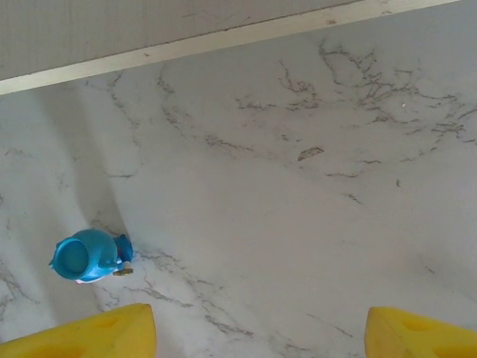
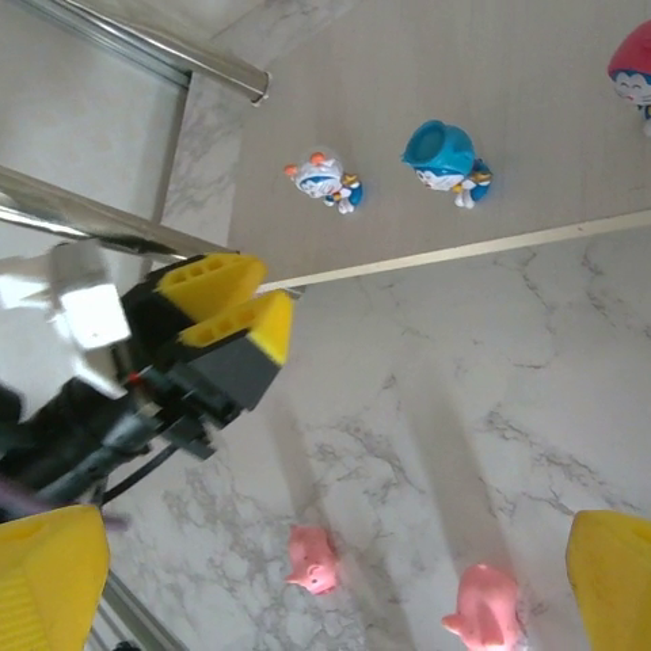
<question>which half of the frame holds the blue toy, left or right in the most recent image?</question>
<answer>Right.</answer>
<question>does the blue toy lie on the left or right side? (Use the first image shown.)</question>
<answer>Left.</answer>
